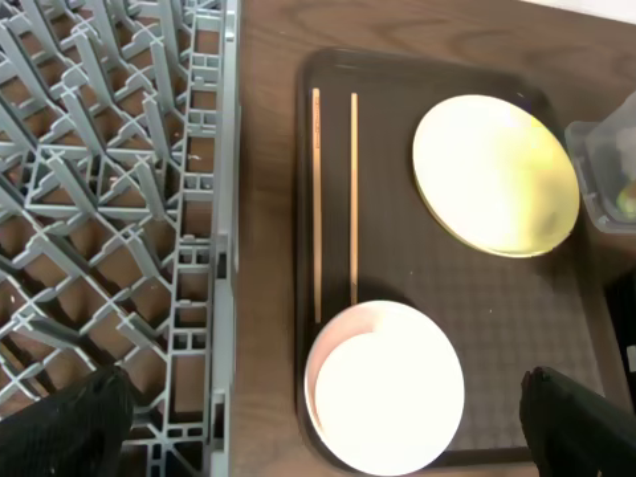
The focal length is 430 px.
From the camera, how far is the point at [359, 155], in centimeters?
around 43 cm
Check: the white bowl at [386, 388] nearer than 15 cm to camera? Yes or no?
no
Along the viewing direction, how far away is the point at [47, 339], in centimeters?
around 30 cm
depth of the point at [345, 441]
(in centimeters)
around 32 cm
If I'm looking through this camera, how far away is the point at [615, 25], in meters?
around 0.59 m
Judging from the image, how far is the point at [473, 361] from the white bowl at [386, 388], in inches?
around 3 in
